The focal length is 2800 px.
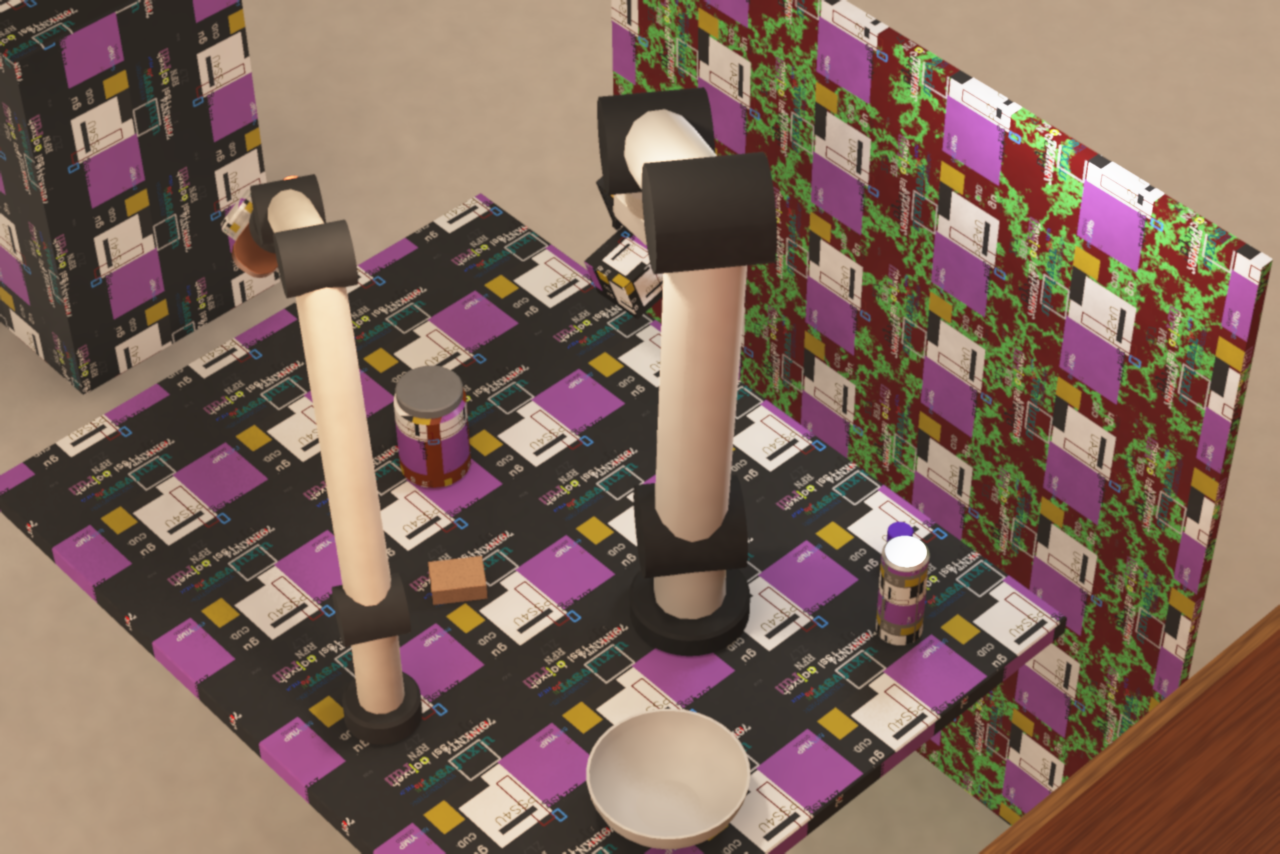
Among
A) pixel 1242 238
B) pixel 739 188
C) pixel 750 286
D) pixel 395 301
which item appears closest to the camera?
pixel 739 188

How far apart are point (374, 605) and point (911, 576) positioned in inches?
23.56

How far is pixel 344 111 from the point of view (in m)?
5.219

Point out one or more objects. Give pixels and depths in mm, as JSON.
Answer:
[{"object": "bowl", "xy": [668, 777], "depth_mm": 3050}, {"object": "box", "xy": [457, 580], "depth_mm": 3229}]

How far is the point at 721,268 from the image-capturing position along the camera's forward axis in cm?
266.3

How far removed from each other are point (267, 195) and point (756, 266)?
94.0 centimetres

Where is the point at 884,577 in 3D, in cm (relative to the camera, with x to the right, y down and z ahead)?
(27.3, 16.8, 311.8)

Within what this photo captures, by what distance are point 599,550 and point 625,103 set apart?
58.8cm

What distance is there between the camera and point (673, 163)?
2.632 m

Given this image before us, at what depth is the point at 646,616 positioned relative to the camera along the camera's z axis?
317.4cm

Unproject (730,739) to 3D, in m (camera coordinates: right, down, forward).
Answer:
(0.098, 0.338, 3.020)

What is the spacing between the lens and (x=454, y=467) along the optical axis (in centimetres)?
334.8

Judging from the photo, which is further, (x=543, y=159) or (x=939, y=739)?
(x=543, y=159)

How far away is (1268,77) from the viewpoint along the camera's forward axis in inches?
207.28

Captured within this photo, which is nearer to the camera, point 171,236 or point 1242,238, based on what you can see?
point 171,236

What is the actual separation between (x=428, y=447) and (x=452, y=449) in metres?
0.031

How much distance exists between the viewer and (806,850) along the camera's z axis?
4.014 metres

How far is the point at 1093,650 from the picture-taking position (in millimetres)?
3661
